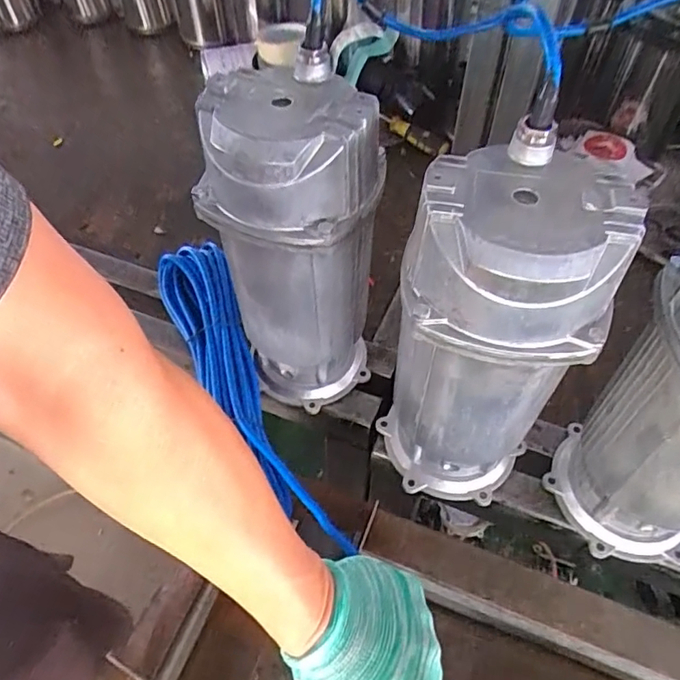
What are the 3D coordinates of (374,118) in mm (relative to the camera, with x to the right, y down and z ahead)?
(23, -148, 354)

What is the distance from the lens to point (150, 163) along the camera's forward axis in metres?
1.334

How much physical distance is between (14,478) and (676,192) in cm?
156.4

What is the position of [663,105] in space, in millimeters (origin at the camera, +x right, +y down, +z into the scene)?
(457, -332, 748)

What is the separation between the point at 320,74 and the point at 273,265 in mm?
138

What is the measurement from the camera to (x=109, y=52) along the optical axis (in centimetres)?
120.5

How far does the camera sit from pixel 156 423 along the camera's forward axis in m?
0.247

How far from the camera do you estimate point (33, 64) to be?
4.034 ft

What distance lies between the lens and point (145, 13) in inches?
43.82

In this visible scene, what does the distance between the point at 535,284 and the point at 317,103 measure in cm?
20.0

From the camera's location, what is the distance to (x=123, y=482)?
0.254 meters

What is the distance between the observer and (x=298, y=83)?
0.376m

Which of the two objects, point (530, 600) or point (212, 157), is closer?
point (212, 157)

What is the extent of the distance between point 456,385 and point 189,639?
0.332 m

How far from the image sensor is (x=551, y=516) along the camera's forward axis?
48.8cm

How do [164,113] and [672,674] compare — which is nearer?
[672,674]

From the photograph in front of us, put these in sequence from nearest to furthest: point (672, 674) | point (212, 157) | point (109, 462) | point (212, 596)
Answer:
point (109, 462)
point (212, 157)
point (672, 674)
point (212, 596)

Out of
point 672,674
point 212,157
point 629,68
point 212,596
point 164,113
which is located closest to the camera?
point 212,157

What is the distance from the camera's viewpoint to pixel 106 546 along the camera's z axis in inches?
50.77

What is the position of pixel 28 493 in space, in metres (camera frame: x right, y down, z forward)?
(-0.789, 0.389, 1.343)

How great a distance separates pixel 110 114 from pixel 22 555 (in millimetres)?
1098

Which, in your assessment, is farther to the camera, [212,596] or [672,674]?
[212,596]

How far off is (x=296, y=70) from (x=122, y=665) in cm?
47.1
